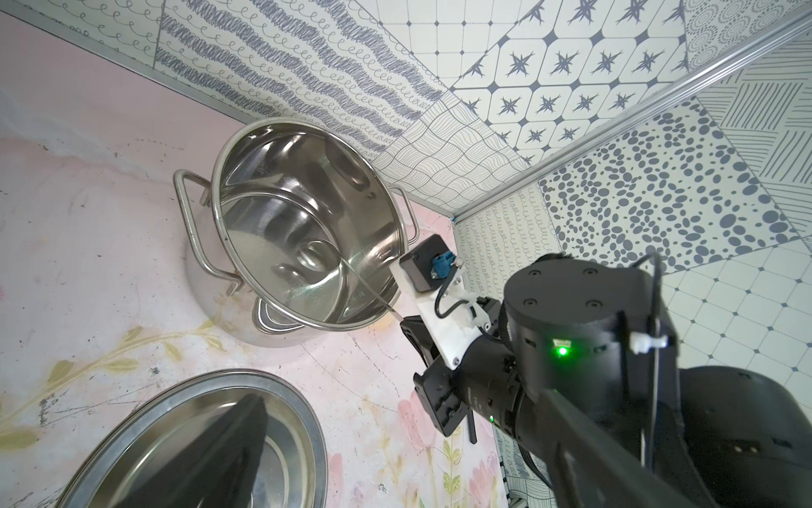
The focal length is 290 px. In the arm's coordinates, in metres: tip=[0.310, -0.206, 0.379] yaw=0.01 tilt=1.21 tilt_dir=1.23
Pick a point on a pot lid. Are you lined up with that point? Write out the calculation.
Pot lid: pixel (170, 422)
Spot straight below the gripper: (183, 444)
Offset right in the image: about -0.020 m
Offset up in the image: about 0.019 m
Image right, in the arm's axes = (cos(yaw), sin(yaw)) = (cos(0.01), sin(0.01)) = (1.000, 0.010)
Image up, in the arm's axes = (-sin(yaw), cos(yaw)) = (-0.010, 1.000)
Move = offset right * image right + offset up * image up = -0.020 * (1.000, 0.010) + 0.019 * (-0.010, 1.000) = (-0.020, 0.019) m
Target = tip + move = (0.310, -0.206) + (-0.020, 0.019) = (0.290, -0.187) m
Distance to move = sqrt((-0.020)^2 + 0.019^2) = 0.028 m
Lined up (within 0.02 m)? 0.028 >= 0.02, so no
